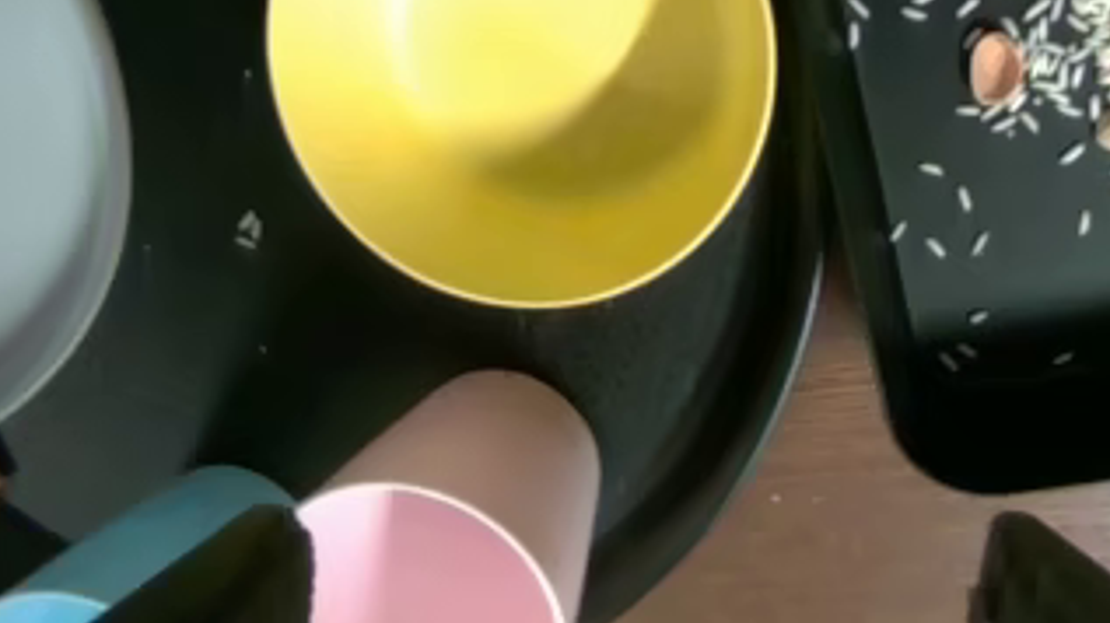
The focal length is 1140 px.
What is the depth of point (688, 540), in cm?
32.5
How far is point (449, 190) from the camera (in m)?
0.306
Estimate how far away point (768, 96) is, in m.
0.273
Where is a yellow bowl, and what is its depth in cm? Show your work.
Location: (523, 36)
Endpoints: (271, 49), (772, 49)
Size in the image = 772 - 271 = 501 px
Actual size ≈ 12.7 cm
Distance from the camera = focal length · actual size / size in the image = 1140 · 12.7 / 501 = 28.9 cm
